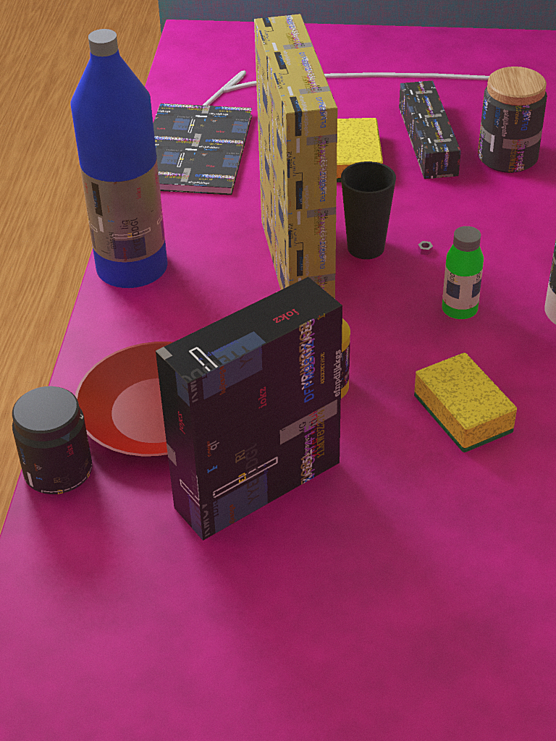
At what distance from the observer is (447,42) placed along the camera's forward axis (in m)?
1.933

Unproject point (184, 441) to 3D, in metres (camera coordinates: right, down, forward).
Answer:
(-0.086, 0.065, 1.164)

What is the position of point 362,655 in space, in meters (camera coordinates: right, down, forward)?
(0.076, 0.258, 1.144)

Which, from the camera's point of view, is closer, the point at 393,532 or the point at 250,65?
the point at 393,532

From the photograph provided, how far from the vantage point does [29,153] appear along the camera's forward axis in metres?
3.295

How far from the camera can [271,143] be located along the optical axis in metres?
1.414

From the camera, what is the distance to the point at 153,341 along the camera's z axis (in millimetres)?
1418

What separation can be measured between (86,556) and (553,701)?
0.458 m

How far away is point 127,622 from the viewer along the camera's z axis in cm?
117.5

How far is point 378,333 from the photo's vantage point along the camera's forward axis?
1457 millimetres

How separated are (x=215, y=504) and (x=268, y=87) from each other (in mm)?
468

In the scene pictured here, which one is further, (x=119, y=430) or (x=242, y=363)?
(x=119, y=430)

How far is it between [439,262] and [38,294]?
4.999 feet

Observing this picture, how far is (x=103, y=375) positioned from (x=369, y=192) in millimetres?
376

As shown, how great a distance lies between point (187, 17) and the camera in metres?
1.996

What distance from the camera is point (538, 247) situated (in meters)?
1.566

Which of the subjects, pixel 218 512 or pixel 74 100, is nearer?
pixel 218 512
